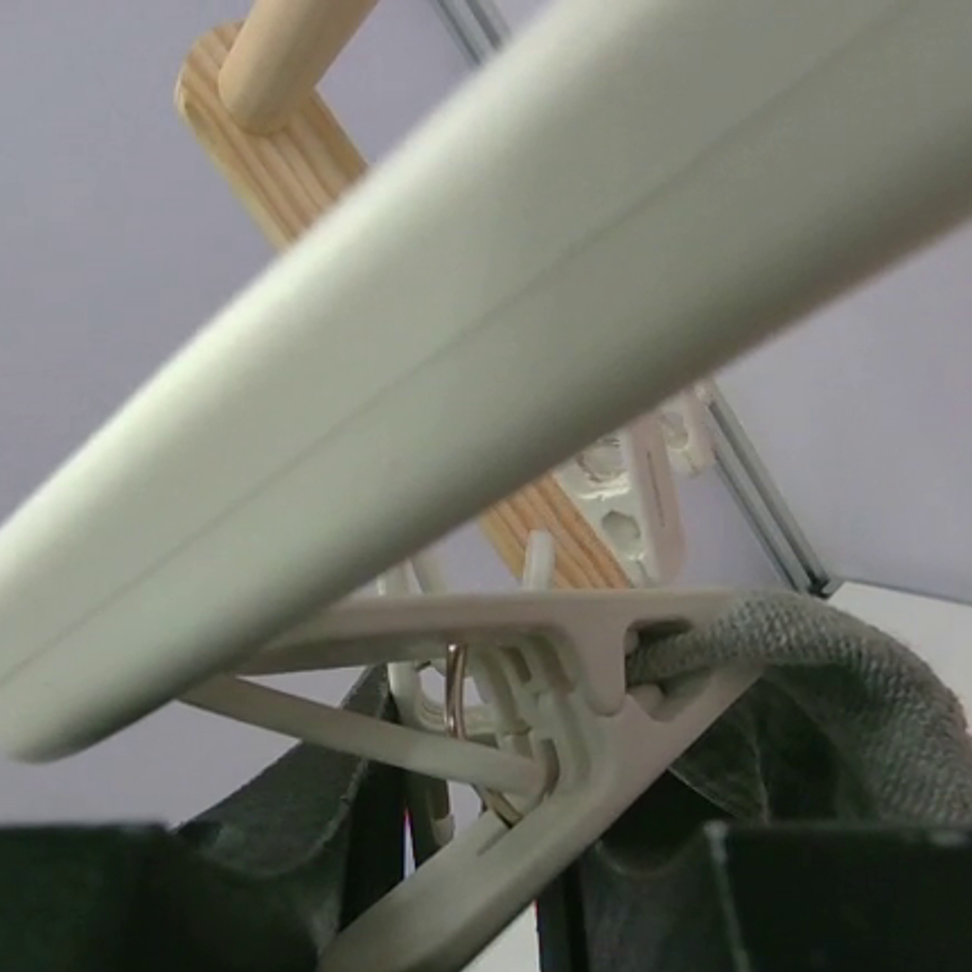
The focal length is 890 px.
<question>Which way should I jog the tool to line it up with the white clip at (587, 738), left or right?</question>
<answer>Easy: right.</answer>
